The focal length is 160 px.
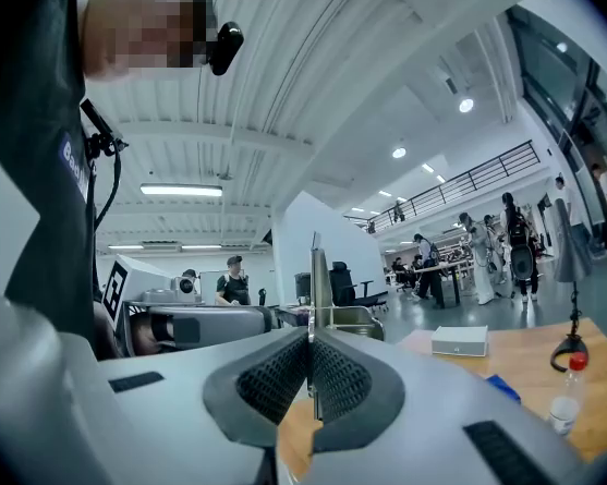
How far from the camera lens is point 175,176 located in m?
2.13

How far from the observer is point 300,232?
3586mm

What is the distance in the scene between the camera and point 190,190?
2005mm

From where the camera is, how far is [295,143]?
1949 mm

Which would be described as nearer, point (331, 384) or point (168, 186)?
point (331, 384)

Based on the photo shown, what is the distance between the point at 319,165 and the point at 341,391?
2.37 m

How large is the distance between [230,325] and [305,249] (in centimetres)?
343.4

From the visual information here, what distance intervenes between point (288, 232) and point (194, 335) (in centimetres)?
339.9

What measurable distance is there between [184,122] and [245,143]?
724 millimetres

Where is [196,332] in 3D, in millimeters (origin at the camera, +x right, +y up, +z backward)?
(-90, -74, -114)

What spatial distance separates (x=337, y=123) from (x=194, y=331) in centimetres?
201.1

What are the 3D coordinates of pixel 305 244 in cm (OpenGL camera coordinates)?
(4.6, -4.6, -357.7)

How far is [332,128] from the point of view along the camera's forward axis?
1612 millimetres

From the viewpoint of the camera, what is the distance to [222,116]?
4.712ft

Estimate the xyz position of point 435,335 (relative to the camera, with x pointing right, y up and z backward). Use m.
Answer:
(0.620, -0.435, -0.573)

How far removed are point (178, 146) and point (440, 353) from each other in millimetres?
3004

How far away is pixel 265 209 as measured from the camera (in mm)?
3673

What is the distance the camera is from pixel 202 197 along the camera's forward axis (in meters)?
2.91

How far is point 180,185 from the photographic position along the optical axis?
1906 mm
